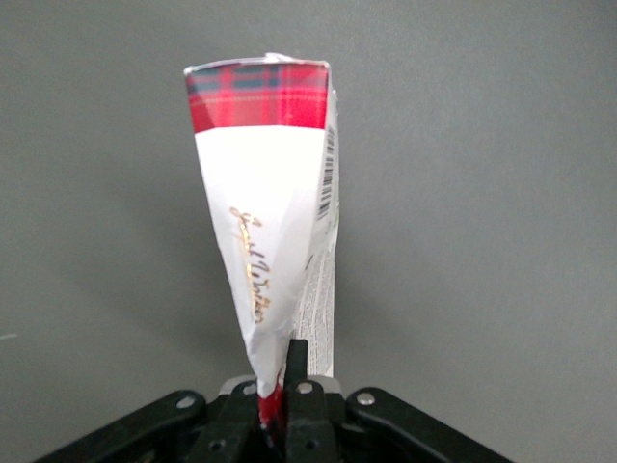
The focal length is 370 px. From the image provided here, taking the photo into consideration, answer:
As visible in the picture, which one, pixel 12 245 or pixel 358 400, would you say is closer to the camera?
pixel 358 400

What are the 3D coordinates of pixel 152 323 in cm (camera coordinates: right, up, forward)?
(-12.8, -7.0, 30.1)

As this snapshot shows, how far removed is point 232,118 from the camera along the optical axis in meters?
0.098

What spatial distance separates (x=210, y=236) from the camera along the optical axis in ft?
0.933

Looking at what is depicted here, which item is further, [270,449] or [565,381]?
[565,381]

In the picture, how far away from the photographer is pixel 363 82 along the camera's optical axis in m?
0.258

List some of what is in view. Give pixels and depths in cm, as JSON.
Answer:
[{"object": "thin red-and-white cookie box", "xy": [269, 222], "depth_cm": 10.1}]

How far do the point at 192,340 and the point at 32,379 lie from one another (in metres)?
0.146

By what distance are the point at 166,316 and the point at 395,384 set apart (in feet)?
0.633

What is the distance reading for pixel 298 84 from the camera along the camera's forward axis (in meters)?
0.095

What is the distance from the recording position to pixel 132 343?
0.305m

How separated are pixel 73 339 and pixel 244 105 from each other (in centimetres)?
30.0

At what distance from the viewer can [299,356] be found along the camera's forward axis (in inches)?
5.57

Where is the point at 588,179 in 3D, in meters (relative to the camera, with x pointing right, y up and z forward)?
(0.197, 0.040, 0.264)

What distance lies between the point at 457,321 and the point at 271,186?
0.240m

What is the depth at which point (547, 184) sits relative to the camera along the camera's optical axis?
26.6 cm

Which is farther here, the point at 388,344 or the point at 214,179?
the point at 388,344

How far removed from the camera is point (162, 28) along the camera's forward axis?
0.840ft
